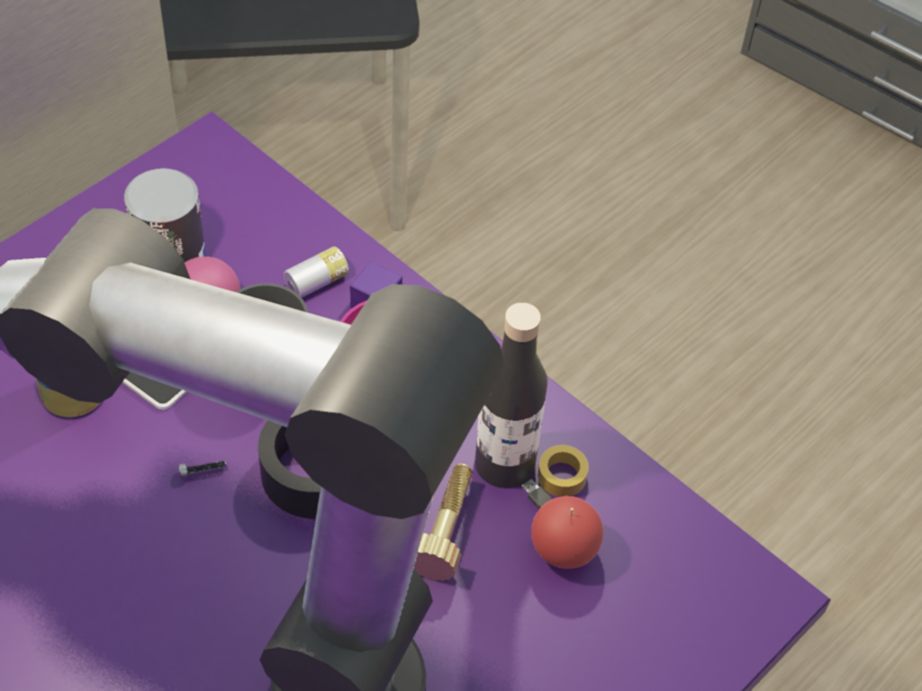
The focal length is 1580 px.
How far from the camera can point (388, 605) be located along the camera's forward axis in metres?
1.192

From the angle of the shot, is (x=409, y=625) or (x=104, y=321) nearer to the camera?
(x=104, y=321)

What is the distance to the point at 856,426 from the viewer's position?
261.3 centimetres

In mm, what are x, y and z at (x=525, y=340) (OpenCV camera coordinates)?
(56, -4, 1377)

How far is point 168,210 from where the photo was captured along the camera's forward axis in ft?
5.224

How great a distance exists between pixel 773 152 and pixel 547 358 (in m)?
0.673

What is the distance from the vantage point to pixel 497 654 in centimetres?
143.0

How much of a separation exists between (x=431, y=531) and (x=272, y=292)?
0.298 metres

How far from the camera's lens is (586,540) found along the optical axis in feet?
4.745

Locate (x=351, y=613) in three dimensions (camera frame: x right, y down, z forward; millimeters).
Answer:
(-82, 201, 1190)

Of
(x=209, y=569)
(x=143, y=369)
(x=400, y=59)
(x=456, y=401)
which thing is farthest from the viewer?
(x=400, y=59)

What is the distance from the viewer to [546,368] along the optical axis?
265.6 cm

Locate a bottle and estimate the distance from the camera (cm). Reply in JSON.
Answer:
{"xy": [513, 406], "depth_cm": 142.9}

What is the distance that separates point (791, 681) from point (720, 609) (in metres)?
0.926

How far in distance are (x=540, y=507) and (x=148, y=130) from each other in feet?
2.416

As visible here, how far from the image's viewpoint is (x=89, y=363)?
1.177 meters

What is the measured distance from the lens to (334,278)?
1.671 m

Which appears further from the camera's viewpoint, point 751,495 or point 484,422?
point 751,495
